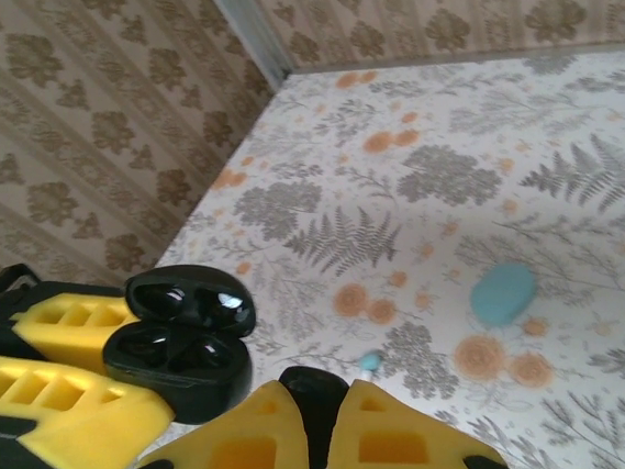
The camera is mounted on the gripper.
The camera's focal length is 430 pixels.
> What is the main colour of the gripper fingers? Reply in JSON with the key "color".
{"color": "yellow"}
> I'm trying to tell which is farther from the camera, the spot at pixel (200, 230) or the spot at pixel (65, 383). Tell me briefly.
The spot at pixel (200, 230) is deeper.
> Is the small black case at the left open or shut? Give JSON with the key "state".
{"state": "open"}
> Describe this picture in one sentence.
Yellow and black gripper fingers and a small black case are seen over a white surface with a grey and orange plant pattern, where a teal oval object and a smaller teal item lie, with brown patterned wallpaper behind.
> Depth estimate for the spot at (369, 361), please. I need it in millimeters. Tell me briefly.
Depth: 409 millimeters.
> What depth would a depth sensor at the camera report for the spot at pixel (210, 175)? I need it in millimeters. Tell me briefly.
It's 816 millimeters away.
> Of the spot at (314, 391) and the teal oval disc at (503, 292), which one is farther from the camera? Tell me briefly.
The teal oval disc, it's more distant.
